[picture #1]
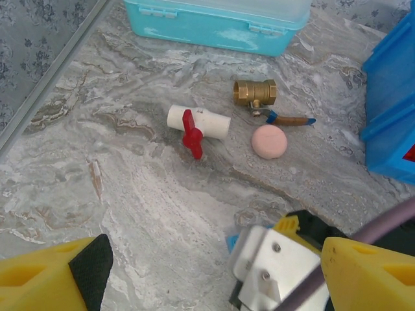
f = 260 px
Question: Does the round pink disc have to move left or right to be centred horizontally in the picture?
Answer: Left

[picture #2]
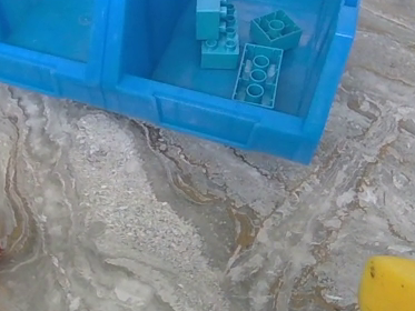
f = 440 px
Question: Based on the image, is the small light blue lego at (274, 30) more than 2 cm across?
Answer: Yes

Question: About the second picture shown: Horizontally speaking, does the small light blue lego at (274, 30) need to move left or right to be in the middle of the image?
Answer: Left

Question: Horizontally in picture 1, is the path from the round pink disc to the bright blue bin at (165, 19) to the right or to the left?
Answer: Left

